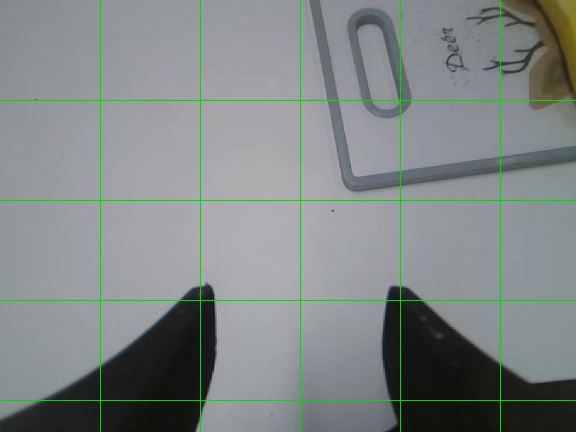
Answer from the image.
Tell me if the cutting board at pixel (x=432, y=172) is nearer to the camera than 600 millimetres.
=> Yes
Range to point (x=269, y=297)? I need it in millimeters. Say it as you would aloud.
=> Three hundred twenty-six millimetres
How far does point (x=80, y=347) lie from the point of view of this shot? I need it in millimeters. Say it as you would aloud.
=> Three hundred twenty-one millimetres
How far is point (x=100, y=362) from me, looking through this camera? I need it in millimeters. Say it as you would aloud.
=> Three hundred seventeen millimetres
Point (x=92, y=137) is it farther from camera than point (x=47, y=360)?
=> Yes
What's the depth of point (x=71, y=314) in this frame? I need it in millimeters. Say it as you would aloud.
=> Three hundred twenty-nine millimetres
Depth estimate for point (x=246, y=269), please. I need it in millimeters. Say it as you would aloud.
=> Three hundred thirty-four millimetres
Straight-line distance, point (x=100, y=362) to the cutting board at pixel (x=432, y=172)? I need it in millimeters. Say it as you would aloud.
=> Two hundred eighty-two millimetres
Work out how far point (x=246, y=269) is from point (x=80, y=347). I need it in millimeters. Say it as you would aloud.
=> One hundred thirty-one millimetres
